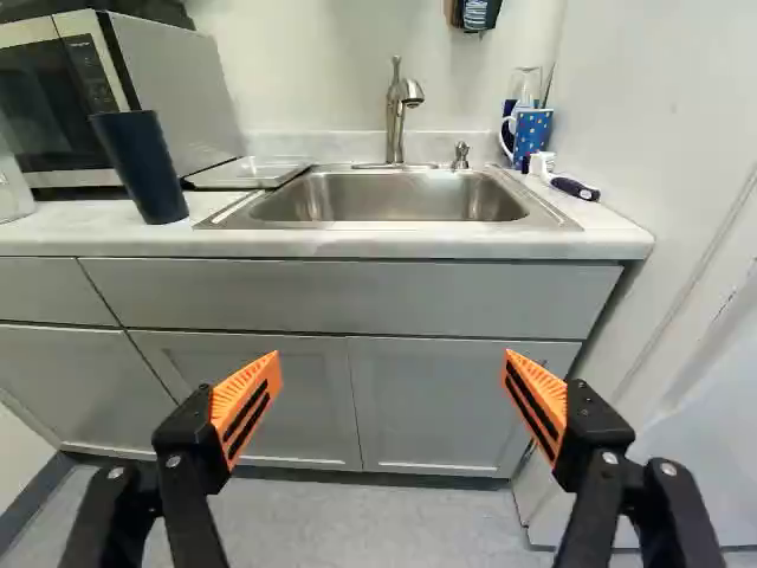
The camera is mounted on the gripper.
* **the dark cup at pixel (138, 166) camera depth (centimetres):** 40
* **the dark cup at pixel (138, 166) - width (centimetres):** 8
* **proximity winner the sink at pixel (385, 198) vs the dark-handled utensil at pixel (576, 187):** dark-handled utensil
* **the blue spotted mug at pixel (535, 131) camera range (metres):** 0.68
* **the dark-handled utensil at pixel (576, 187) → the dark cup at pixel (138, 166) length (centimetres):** 73
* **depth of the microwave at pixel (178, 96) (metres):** 0.59
